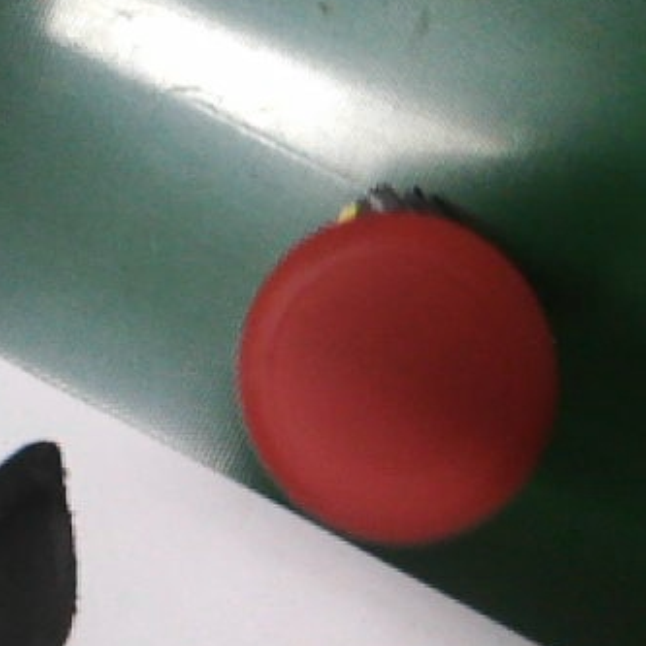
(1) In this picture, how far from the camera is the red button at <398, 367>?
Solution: The depth is 12.9 cm.
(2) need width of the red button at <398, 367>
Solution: Roughly 4.4 cm.
